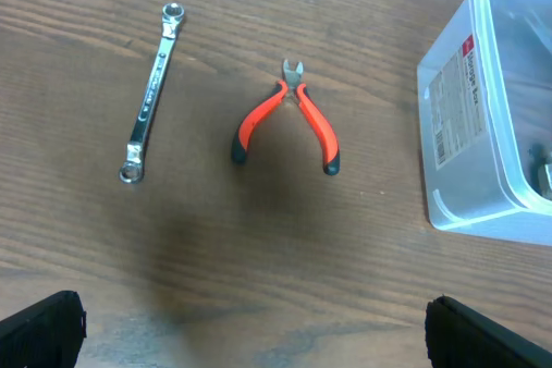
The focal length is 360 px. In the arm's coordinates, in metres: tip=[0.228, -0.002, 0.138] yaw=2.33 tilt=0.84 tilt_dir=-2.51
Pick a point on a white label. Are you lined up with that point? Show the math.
White label: pixel (455, 97)
Spot straight below the gripper: (221, 320)
Gap right in the image ~ 0.142 m
Gap up in the image ~ 0.138 m
Image right, in the arm's axes = (cos(yaw), sin(yaw)) = (cos(2.33), sin(2.33)) = (-0.688, 0.725)
Image up, in the arm's axes = (-sin(yaw), cos(yaw)) = (-0.725, -0.688)
Move = gap right * image right + gap up * image up = 0.142 * (-0.688, 0.725) + 0.138 * (-0.725, -0.688) = (-0.198, 0.008) m
Target = tip + move = (0.228, -0.002) + (-0.198, 0.008) = (0.030, 0.006) m
Distance to move = sqrt((-0.198)**2 + 0.008**2) = 0.198 m
Lined up (within 0.02 m)? 0.198 >= 0.02, so no
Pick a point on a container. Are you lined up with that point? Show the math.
Container: pixel (511, 64)
Spot straight below the gripper: (221, 320)
Gap right in the image ~ 0.261 m
Gap up in the image ~ 0.230 m
Image right, in the arm's axes = (cos(yaw), sin(yaw)) = (cos(2.33), sin(2.33)) = (-0.688, 0.725)
Image up, in the arm's axes = (-sin(yaw), cos(yaw)) = (-0.725, -0.688)
Move = gap right * image right + gap up * image up = 0.261 * (-0.688, 0.725) + 0.230 * (-0.725, -0.688) = (-0.346, 0.031) m
Target = tip + move = (0.228, -0.002) + (-0.346, 0.031) = (-0.118, 0.029) m
Distance to move = sqrt((-0.346)**2 + 0.031**2) = 0.347 m
Lined up (within 0.02 m)? 0.347 >= 0.02, so no
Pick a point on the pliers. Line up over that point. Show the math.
Pliers: pixel (291, 85)
Spot straight below the gripper: (221, 320)
Gap right in the image ~ 0.050 m
Gap up in the image ~ 0.189 m
Image right, in the arm's axes = (cos(yaw), sin(yaw)) = (cos(2.33), sin(2.33)) = (-0.688, 0.725)
Image up, in the arm's axes = (-sin(yaw), cos(yaw)) = (-0.725, -0.688)
Move = gap right * image right + gap up * image up = 0.050 * (-0.688, 0.725) + 0.189 * (-0.725, -0.688) = (-0.171, -0.094) m
Target = tip + move = (0.228, -0.002) + (-0.171, -0.094) = (0.057, -0.096) m
Distance to move = sqrt((-0.171)**2 + (-0.094)**2) = 0.195 m
Lined up before the move (within 0.02 m)? 0.195 >= 0.02, so no
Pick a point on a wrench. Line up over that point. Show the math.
Wrench: pixel (131, 173)
Spot straight below the gripper: (221, 320)
Gap right in the image ~ -0.070 m
Gap up in the image ~ 0.099 m
Image right, in the arm's axes = (cos(yaw), sin(yaw)) = (cos(2.33), sin(2.33)) = (-0.688, 0.725)
Image up, in the arm's axes = (-sin(yaw), cos(yaw)) = (-0.725, -0.688)
Move = gap right * image right + gap up * image up = -0.070 * (-0.688, 0.725) + 0.099 * (-0.725, -0.688) = (-0.024, -0.119) m
Target = tip + move = (0.228, -0.002) + (-0.024, -0.119) = (0.204, -0.121) m
Distance to move = sqrt((-0.024)**2 + (-0.119)**2) = 0.121 m
Lined up before the move (within 0.02 m)? 0.121 >= 0.02, so no
